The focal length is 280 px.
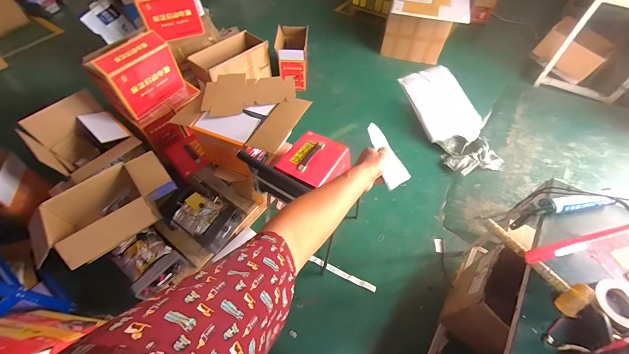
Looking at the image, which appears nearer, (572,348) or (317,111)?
(572,348)

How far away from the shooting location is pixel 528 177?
1840 mm

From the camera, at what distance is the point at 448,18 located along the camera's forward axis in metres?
2.211

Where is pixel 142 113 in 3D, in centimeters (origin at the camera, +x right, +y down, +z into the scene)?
(-96.9, -35.7, 158.3)

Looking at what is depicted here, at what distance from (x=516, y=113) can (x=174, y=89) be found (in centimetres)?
250.9

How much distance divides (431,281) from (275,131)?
1.148 metres

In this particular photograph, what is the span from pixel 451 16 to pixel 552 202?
1905 mm

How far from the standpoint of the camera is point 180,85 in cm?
169.5

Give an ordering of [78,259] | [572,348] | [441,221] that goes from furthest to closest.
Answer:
[441,221] → [78,259] → [572,348]

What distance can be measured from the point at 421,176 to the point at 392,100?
73.9 cm

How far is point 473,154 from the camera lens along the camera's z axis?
1897 mm

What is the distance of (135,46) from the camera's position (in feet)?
4.457

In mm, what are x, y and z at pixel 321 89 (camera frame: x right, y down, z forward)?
(62, -790, 2522)

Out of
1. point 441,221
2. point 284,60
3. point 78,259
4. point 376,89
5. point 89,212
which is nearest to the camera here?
point 78,259

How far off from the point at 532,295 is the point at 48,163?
2019mm

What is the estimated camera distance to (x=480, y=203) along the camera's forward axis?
1.763 metres

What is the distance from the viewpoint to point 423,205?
1.785 metres

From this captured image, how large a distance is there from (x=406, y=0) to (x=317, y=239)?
2.495 m

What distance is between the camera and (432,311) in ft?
4.705

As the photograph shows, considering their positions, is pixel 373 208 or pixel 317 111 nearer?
pixel 373 208

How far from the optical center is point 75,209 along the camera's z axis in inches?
47.84

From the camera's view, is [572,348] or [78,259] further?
[78,259]

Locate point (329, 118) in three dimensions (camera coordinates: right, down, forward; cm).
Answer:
(12.4, -47.1, 224.2)
